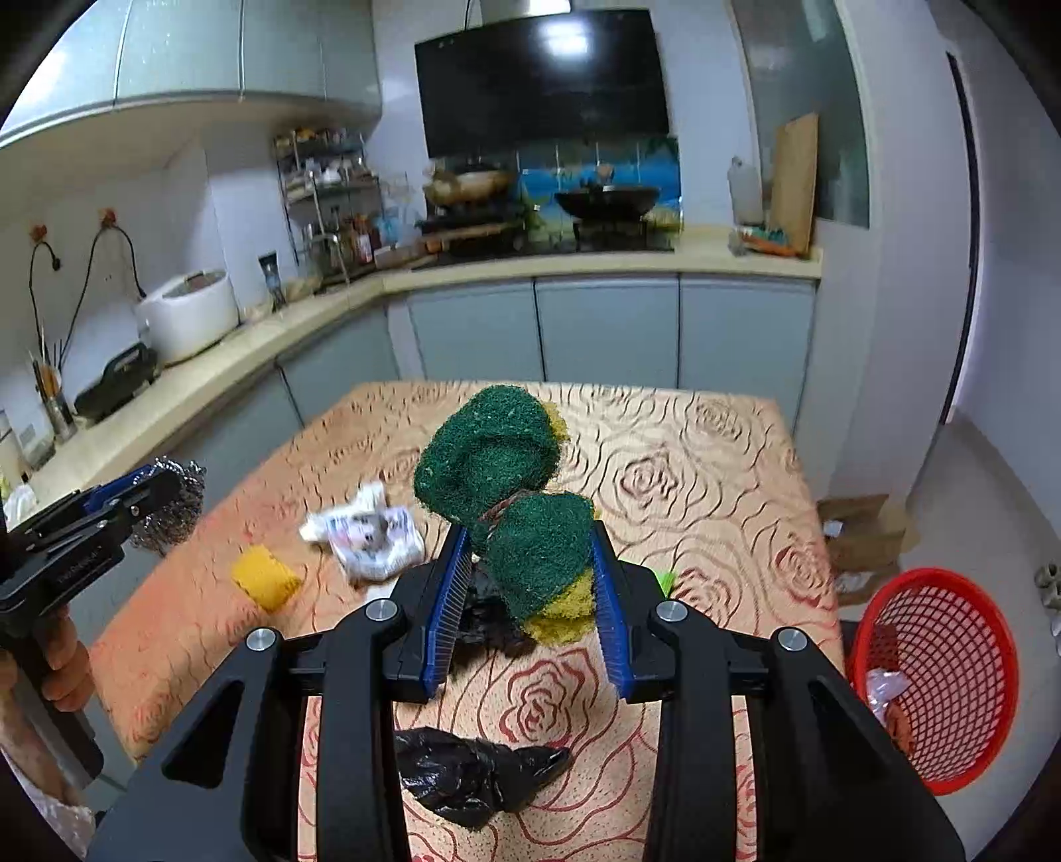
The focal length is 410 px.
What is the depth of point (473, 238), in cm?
109.6
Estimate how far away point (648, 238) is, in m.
1.12
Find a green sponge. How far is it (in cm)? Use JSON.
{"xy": [539, 543], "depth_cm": 10.1}
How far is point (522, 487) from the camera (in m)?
0.11
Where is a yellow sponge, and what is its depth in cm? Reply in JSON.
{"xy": [259, 573], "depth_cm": 29.5}
